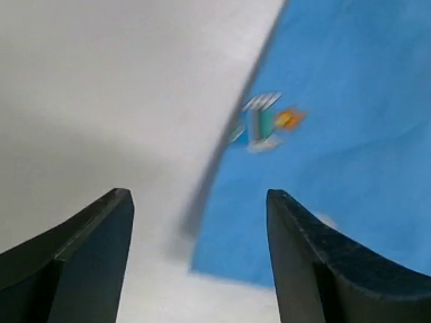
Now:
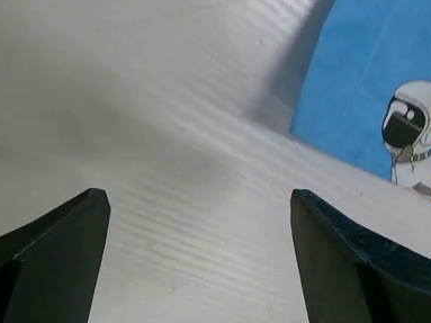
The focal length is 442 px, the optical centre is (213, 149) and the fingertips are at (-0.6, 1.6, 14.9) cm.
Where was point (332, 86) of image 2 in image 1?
[224, 229]
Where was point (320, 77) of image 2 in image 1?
[214, 223]
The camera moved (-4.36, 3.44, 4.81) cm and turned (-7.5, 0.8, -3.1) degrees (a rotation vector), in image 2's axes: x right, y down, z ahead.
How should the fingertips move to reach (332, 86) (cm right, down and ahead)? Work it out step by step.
Same point in image 1: (224, 229)
Lens distortion: small
With the camera's turn undone = (224, 229) rotated by (7.5, -0.8, 3.1) degrees = (215, 171)
Shift in x = 215 - 332 = -117 px
Pixels from centre = 215 - 213 = 2 px
Depth = (focal length * move right - pixels from centre * move ahead) / shift = (442 * (-4.36) - 2 * 4.81) / (-117) = (-1927.12 - 9.62) / (-117) = -1936.74 / (-117) = 16.6 cm
Right of the camera = (x - centre x) * depth / focal length = (332 - 213) * 16.6 / 442 = 4.5 cm
Down from the camera = (y - centre y) * depth / focal length = (86 - 149) * 16.6 / 442 = -2.4 cm
Offset = (right, down, depth) - fingertips = (4.5, -2.4, 16.6) - (-0.6, 1.6, 14.9) = (5.1, -4.0, 1.7) cm
Would the fingertips close on that exact spot? no
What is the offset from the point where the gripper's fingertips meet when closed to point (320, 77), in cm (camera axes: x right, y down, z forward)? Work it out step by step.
Same point in image 1: (214, 223)
Lens distortion: small
With the camera's turn undone = (214, 223) rotated by (7.5, -0.8, 3.1) degrees = (205, 164)
Shift in x = 205 - 320 = -115 px
Pixels from centre = 205 - 213 = -8 px
Depth = (focal length * move right - pixels from centre * move ahead) / shift = (442 * (-4.36) - (-8) * 4.81) / (-115) = (-1927.12 - (-38.48)) / (-115) = -1888.64 / (-115) = 16.4 cm
Right of the camera = (x - centre x) * depth / focal length = (320 - 213) * 16.4 / 442 = 4.0 cm
Down from the camera = (y - centre y) * depth / focal length = (77 - 149) * 16.4 / 442 = -2.7 cm
Offset = (right, down, depth) - fingertips = (4.0, -2.7, 16.4) - (-0.6, 1.6, 14.9) = (4.6, -4.3, 1.5) cm
Would the fingertips close on that exact spot? no
